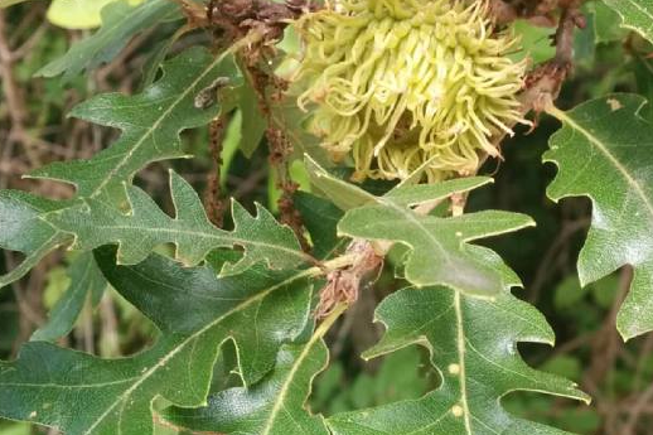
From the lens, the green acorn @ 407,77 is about 11.0 inches away.
